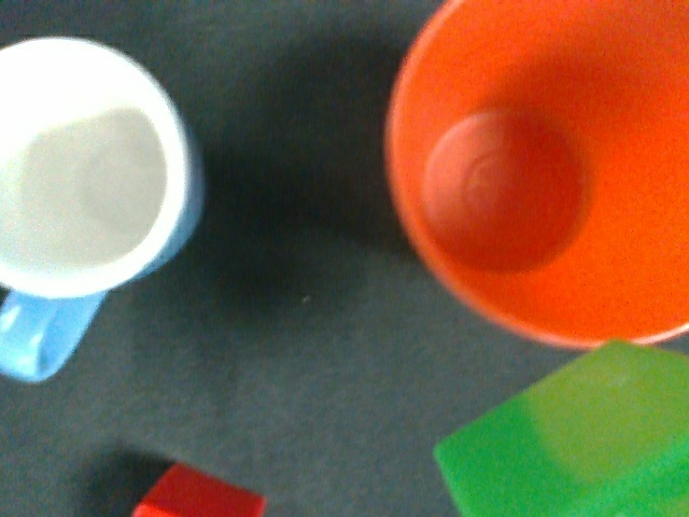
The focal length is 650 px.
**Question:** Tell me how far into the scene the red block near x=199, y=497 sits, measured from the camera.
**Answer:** 20.0 cm

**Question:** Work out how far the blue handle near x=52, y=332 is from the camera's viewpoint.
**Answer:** 17.2 cm

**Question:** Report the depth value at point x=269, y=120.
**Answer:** 20.8 cm

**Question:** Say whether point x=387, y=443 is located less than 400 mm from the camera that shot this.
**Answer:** Yes

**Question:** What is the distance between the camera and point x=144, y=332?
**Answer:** 21.0 cm

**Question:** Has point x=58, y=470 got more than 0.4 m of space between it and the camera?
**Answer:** No

